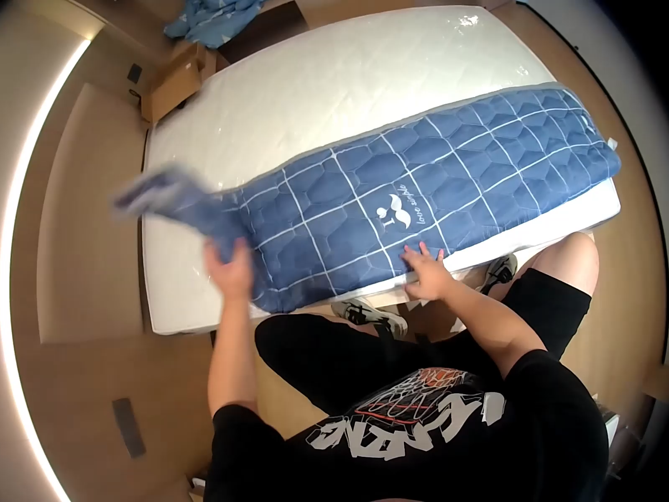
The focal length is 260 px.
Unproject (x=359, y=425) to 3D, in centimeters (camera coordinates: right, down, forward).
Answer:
(3.8, 21.6, 26.8)

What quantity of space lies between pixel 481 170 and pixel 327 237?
0.464m

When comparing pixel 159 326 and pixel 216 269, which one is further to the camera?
pixel 159 326

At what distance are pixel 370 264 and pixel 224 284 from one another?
1.188 feet

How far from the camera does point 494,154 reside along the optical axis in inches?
22.93

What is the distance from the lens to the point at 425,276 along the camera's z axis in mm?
524

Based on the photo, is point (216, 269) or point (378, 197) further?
point (378, 197)

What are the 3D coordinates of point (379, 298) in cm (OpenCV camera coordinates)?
(15.9, 16.4, 88.2)

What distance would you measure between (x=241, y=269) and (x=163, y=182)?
0.194m

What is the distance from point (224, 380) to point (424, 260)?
47.5 cm

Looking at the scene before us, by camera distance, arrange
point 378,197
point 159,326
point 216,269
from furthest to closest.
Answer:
point 159,326, point 378,197, point 216,269

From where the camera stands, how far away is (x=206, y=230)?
14.25 inches

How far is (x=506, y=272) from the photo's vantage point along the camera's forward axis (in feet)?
2.357

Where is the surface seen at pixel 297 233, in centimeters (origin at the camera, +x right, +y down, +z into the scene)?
(-9.7, -4.7, 68.6)

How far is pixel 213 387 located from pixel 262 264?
0.394 meters

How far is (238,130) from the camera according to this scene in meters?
0.824

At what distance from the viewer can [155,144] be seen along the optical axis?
3.078 ft

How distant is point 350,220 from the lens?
0.665m

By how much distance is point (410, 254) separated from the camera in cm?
57.5

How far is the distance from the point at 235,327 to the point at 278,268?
30.1cm

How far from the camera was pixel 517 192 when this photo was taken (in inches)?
22.03

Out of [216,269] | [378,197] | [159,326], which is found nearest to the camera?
[216,269]
